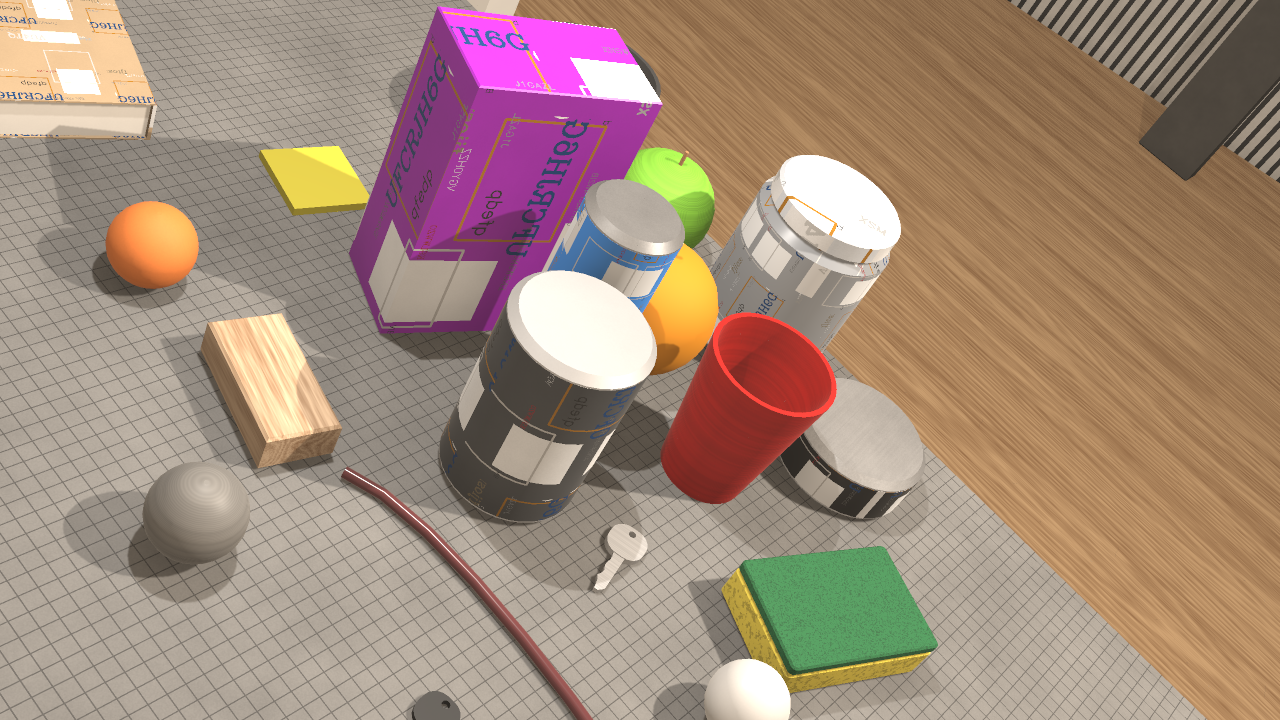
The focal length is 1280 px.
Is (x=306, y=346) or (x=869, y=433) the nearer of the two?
(x=306, y=346)

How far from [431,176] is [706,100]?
220.8cm

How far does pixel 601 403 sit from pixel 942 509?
295mm

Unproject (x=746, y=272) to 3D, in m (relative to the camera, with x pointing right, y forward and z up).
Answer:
(0.062, 0.745, 0.051)

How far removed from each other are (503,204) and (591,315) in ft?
0.299

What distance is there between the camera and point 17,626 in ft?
1.623

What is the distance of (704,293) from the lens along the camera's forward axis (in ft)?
2.316

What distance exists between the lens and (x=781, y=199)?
722 mm

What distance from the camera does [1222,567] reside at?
2371 mm

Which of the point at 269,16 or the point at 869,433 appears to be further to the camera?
the point at 269,16

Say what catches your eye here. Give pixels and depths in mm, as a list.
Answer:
- box [493,163]: 616 mm
- can [546,395]: 567 mm

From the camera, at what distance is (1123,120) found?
369.0 cm

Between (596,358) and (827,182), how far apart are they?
9.40 inches

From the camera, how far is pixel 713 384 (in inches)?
25.40

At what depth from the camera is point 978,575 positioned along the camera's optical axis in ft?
2.455

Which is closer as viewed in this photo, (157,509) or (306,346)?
(157,509)

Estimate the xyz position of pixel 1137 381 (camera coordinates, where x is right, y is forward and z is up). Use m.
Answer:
(1.055, 2.707, -0.046)

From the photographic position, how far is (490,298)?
0.695 meters
